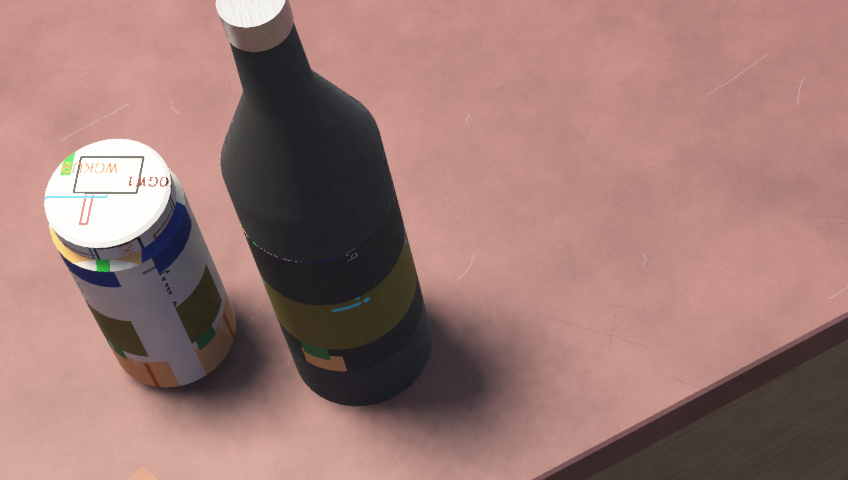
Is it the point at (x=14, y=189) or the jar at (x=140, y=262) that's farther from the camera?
The point at (x=14, y=189).

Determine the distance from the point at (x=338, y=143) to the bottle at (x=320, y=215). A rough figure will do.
35 millimetres.

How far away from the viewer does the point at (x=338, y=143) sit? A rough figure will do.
924 millimetres.

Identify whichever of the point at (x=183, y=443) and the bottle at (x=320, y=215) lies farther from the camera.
The point at (x=183, y=443).

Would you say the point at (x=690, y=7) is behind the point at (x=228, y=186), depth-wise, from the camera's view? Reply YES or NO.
YES.

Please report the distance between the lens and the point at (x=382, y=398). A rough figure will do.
1090 millimetres.

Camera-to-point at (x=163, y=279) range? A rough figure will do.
1023 millimetres.

